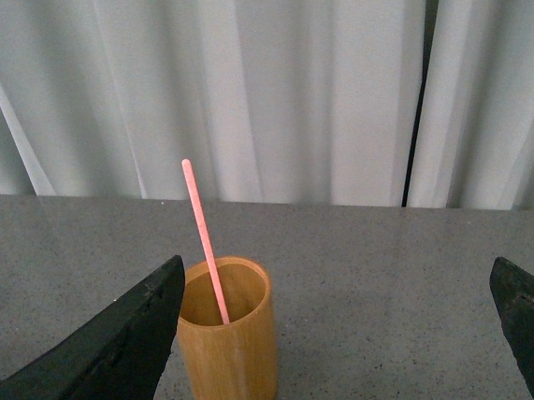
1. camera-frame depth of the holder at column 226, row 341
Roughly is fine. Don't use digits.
Twenty-six centimetres.
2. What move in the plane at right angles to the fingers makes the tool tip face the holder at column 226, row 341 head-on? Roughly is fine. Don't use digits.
Left: six centimetres, then down: sixteen centimetres.
